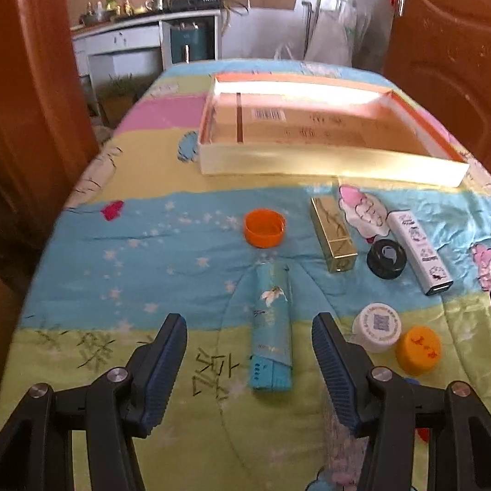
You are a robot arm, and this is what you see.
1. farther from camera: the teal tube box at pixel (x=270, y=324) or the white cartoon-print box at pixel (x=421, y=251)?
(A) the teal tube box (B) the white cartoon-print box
B
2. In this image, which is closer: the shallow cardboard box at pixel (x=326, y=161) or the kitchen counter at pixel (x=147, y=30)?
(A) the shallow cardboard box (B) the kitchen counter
A
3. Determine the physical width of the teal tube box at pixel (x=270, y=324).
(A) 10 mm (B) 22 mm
B
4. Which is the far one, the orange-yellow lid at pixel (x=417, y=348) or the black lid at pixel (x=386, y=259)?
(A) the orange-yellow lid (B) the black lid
B
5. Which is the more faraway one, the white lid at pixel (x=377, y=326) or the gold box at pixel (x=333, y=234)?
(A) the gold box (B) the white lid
A
